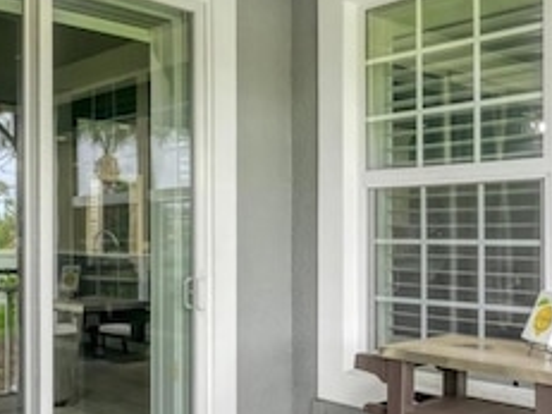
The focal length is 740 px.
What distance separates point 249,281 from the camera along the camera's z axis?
3743 mm

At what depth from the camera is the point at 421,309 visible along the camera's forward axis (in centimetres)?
360

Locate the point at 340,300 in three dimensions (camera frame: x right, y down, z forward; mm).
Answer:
(301, 470, 3743)

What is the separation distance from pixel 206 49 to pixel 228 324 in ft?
4.40

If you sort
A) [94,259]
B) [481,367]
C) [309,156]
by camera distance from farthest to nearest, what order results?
[309,156] > [94,259] > [481,367]

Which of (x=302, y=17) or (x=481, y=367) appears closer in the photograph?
(x=481, y=367)

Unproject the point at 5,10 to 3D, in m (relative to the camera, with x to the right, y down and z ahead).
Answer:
(-1.09, -0.79, 2.86)

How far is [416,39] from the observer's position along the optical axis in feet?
12.0

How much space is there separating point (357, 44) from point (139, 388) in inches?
79.2

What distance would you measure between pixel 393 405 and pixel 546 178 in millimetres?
1123

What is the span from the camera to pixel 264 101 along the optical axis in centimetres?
386

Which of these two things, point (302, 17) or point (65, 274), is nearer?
point (65, 274)

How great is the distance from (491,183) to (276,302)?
3.96 ft

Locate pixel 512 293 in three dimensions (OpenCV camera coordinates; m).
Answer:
(0.97, 0.37, 3.31)

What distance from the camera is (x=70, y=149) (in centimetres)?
307

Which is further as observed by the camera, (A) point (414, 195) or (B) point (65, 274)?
(A) point (414, 195)

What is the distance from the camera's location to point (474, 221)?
3.43 meters

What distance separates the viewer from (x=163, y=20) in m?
3.53

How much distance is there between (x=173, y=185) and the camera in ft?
11.5

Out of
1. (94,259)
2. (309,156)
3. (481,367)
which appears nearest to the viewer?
(481,367)

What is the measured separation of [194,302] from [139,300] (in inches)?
10.7

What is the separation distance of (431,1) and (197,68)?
1119 mm

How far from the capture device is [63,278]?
303 centimetres
